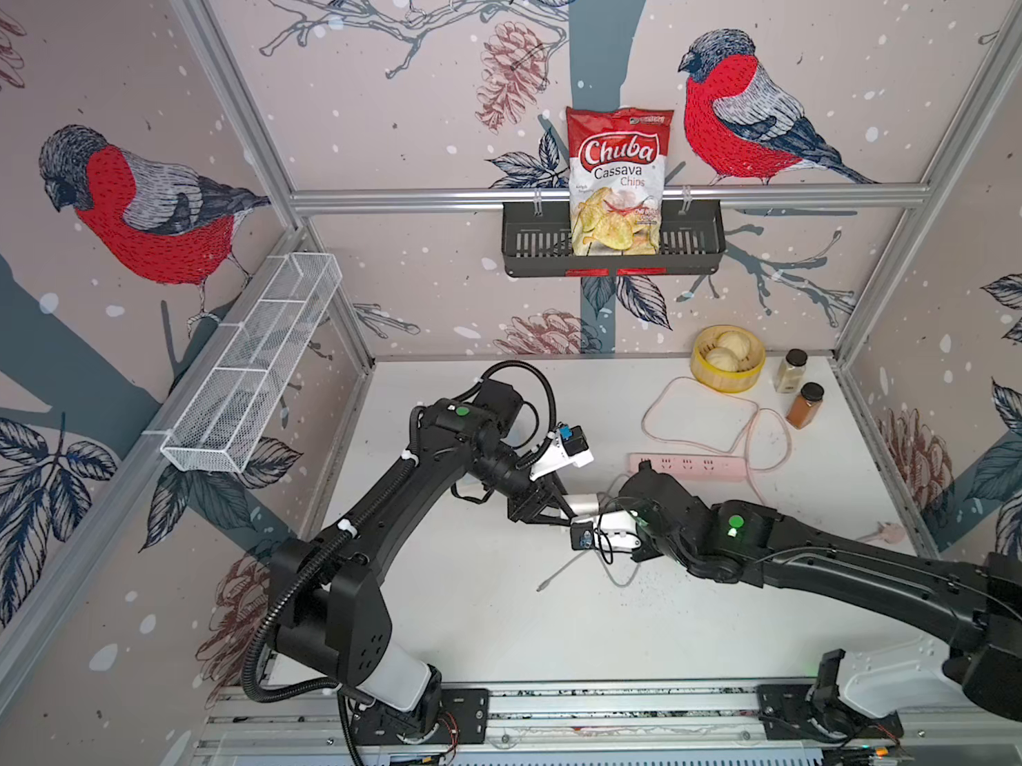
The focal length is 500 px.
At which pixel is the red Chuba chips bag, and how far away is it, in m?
(617, 156), 0.863 m
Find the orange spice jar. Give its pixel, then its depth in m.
(802, 411), 1.060 m
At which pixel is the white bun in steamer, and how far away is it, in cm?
(731, 347), 117.3 cm
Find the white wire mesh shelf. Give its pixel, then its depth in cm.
(221, 418), 72.1 cm
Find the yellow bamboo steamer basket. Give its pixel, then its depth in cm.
(728, 359), 112.8 cm
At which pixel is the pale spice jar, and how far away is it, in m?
(788, 378), 1.118 m
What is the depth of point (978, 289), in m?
0.85
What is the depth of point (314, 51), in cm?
78.0
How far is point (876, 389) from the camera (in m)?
1.15
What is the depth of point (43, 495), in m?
0.54
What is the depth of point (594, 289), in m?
1.15
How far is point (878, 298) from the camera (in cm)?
111.2
